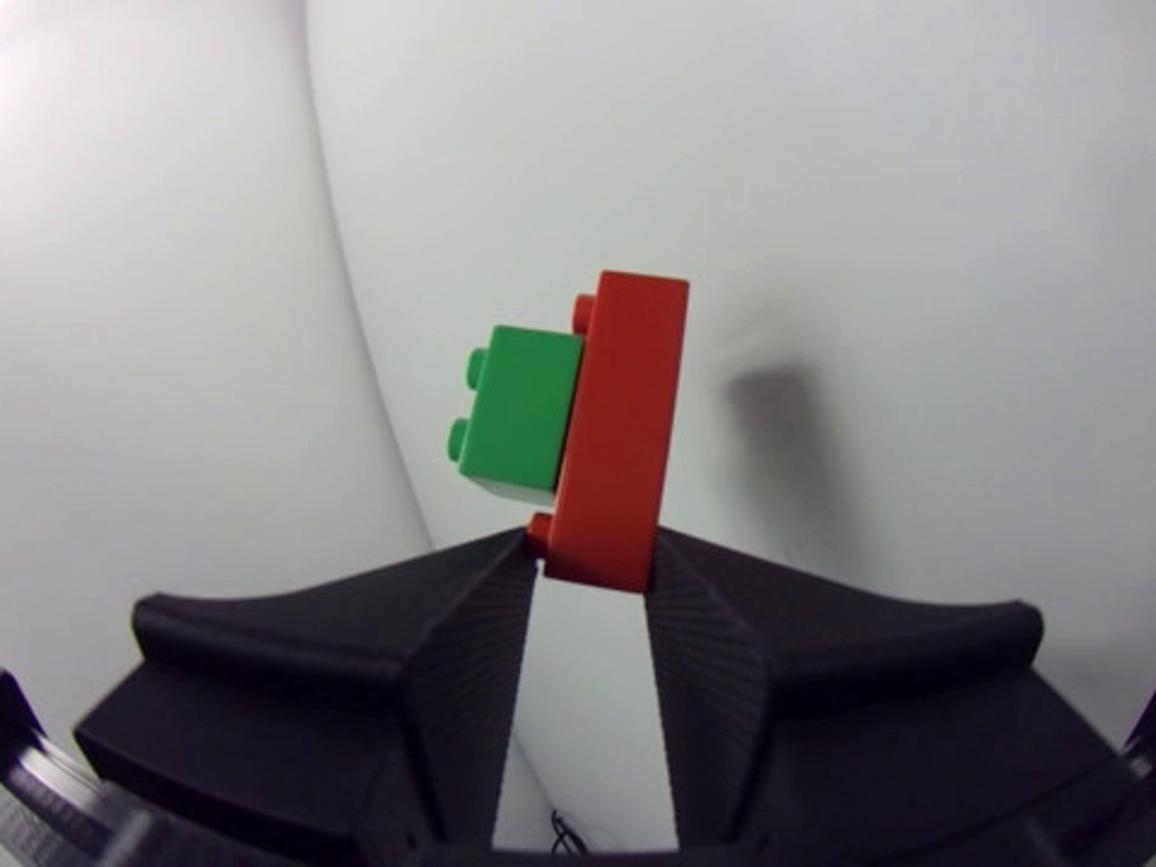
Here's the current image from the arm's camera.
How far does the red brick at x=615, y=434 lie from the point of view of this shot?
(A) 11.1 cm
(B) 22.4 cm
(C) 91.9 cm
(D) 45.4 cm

A

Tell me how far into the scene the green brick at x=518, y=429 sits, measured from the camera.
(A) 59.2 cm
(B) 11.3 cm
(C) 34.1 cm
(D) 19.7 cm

B

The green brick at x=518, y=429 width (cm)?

2.1 cm.

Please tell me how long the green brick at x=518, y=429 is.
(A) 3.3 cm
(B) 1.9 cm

A

